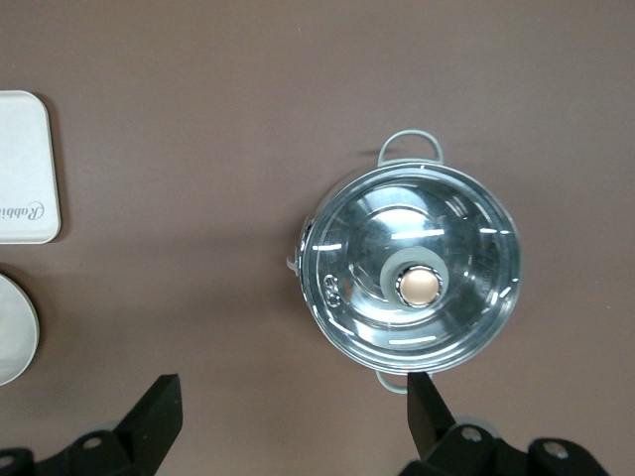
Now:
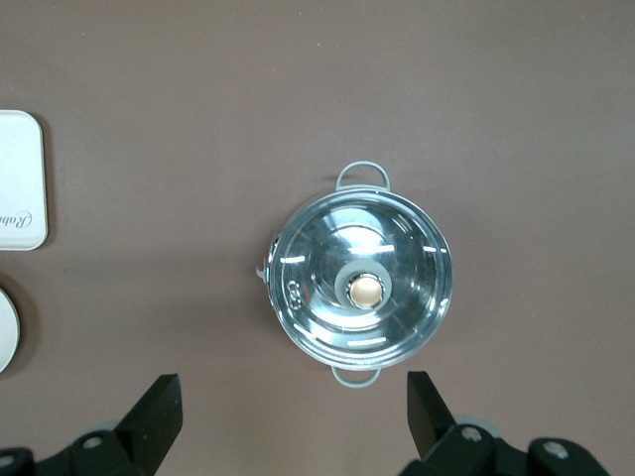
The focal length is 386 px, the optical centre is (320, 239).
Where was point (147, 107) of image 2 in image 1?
[159, 80]
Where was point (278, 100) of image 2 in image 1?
[305, 65]
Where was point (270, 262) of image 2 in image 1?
[302, 251]
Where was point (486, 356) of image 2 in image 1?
[551, 353]
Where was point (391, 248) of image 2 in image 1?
[441, 232]
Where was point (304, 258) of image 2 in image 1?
[340, 246]
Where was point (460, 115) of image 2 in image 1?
[522, 72]
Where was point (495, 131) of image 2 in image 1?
[565, 89]
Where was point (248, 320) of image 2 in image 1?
[279, 316]
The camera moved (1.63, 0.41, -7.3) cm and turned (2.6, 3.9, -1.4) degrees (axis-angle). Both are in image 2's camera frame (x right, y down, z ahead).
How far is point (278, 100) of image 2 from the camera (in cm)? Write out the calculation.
Match in image 1: (305, 65)
Lens distortion: small
Without the rotation = (305, 65) rotated by (-2.6, -3.9, 1.4) degrees = (283, 84)
Shift in y = 84 - 100 = -16 px
Pixels from centre = 84 - 239 = -155 px
Depth = (focal length * move down - pixels from centre * move ahead) / shift = (386 * 0.41 - (-155) * (-7.3)) / (-16) = (158.26 - 1131.5) / (-16) = -973.24 / (-16) = 60.8 cm
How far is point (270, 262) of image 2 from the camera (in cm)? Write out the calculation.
Match in image 1: (302, 251)
Lens distortion: small
Without the rotation = (302, 251) rotated by (-2.6, -3.9, 1.4) degrees = (275, 268)
Shift in y = 268 - 262 = 6 px, too small to triangulate
Estimated depth: about 51.7 cm
